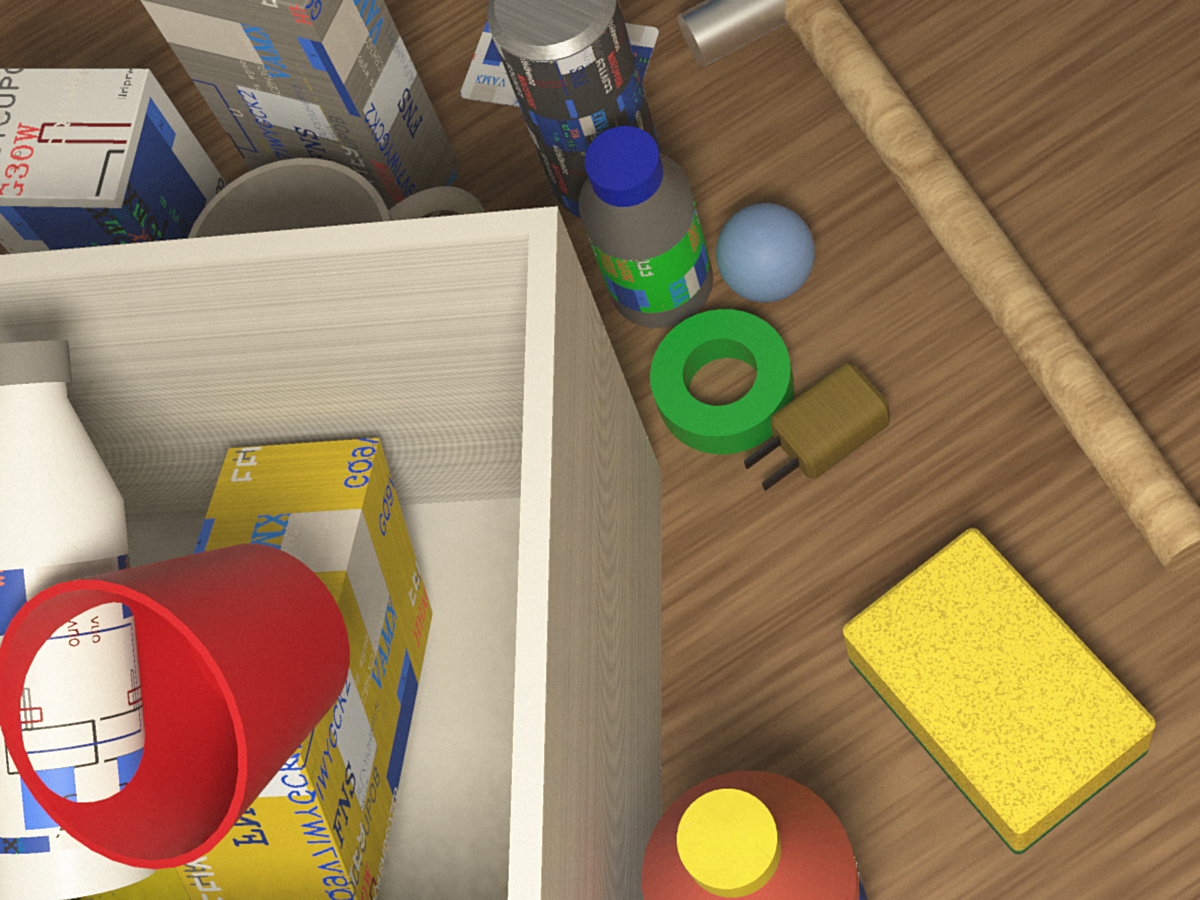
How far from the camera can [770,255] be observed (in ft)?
2.672

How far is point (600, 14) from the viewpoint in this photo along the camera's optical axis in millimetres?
764

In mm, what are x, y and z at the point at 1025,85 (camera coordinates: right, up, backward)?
(192, 164, -871)

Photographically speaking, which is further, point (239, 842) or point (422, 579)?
point (422, 579)

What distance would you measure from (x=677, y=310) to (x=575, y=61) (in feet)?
0.419

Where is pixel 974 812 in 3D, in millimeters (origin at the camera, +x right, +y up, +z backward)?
(144, -140, -743)

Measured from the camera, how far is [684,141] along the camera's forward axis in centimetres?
89.2

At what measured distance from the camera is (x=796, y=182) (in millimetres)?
872

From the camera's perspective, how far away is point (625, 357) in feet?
2.795

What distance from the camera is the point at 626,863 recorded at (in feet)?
2.225

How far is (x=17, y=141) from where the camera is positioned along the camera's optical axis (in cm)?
80.0

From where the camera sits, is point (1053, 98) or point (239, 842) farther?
point (1053, 98)

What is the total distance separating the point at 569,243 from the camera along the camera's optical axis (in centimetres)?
64.6

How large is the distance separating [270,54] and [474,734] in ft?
0.947

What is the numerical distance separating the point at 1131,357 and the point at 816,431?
137 mm

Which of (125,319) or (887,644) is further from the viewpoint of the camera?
(887,644)

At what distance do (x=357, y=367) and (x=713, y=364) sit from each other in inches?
7.39
